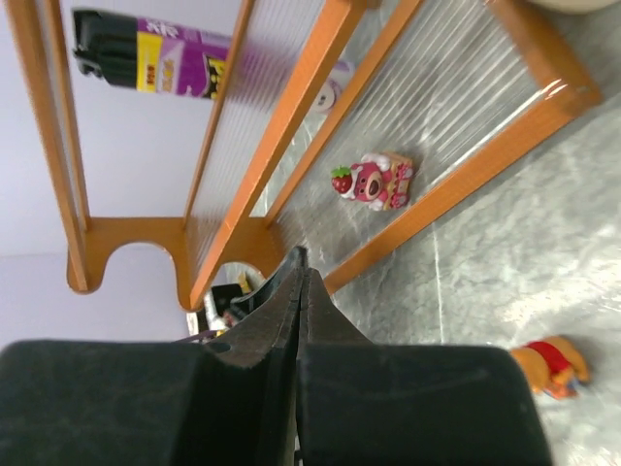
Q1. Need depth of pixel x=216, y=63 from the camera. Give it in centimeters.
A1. roughly 36.3cm

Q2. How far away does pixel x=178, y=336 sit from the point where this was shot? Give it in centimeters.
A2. roughly 90.9cm

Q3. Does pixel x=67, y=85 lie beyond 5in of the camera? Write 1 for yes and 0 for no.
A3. 1

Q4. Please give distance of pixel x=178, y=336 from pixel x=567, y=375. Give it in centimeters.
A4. roughly 85.7cm

